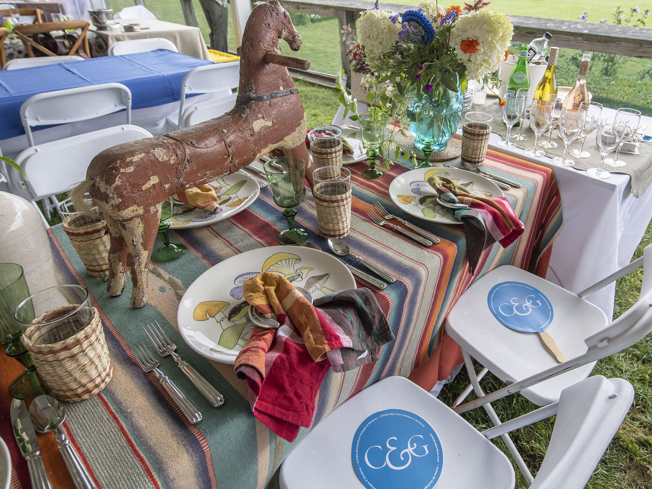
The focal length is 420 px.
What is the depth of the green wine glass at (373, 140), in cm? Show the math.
Edges: (372, 109), (372, 179)
Actual span ≈ 20.7 cm
Span in pixels = 179 - 109 = 70 px
Distance from the camera = focal length · actual span / span in pixels = 420 · 20.7 / 70 = 124.2 cm
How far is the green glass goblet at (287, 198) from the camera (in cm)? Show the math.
Edges: (284, 156), (286, 244)
Actual span ≈ 19.6 cm
Span in pixels = √((286 - 284)² + (244 - 156)²) = 88 px
Distance from the camera = focal length · actual span / span in pixels = 420 · 19.6 / 88 = 93.5 cm
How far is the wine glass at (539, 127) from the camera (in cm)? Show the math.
Edges: (543, 100), (535, 156)
Actual span ≈ 18.4 cm
Span in pixels = √((543 - 535)² + (156 - 100)²) = 57 px
Distance from the camera = focal length · actual span / span in pixels = 420 · 18.4 / 57 = 135.6 cm
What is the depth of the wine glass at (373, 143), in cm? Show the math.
Edges: (373, 109), (373, 178)
Actual span ≈ 20.5 cm
Span in pixels = 178 - 109 = 69 px
Distance from the camera = focal length · actual span / span in pixels = 420 · 20.5 / 69 = 124.8 cm
